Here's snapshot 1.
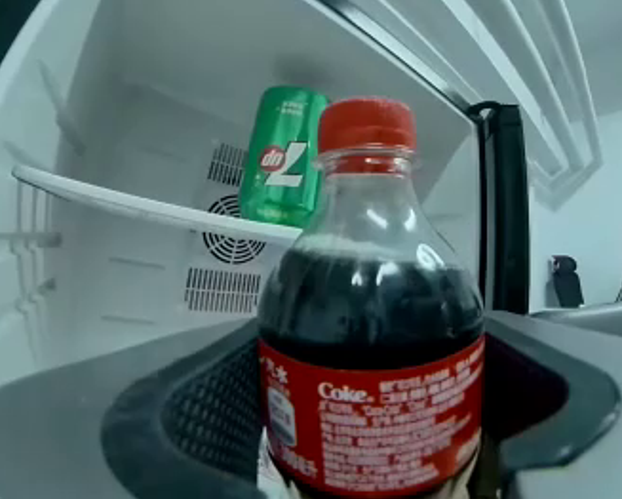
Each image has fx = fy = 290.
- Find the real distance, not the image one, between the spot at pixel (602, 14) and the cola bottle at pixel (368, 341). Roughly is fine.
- Roughly 3.43 meters
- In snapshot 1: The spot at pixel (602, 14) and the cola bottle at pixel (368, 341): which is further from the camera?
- The spot at pixel (602, 14)
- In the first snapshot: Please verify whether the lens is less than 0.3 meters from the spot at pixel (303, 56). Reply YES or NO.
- YES
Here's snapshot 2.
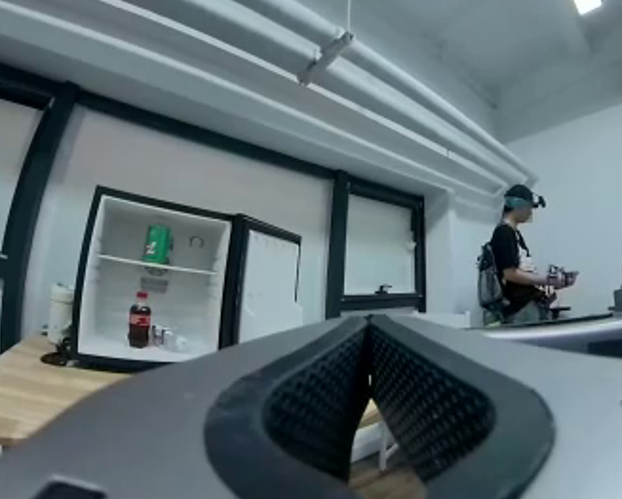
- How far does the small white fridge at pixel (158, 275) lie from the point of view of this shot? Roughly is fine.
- Roughly 0.97 meters
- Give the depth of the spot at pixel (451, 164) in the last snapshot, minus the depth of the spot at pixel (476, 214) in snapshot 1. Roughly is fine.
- 1.84 meters
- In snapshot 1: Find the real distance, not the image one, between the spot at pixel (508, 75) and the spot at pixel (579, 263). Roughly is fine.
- Roughly 1.95 meters
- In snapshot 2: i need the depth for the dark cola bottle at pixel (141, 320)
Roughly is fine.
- Roughly 0.81 meters
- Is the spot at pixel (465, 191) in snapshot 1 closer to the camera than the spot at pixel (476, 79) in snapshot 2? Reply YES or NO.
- YES
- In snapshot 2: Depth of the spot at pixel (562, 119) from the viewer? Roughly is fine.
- Roughly 2.01 meters
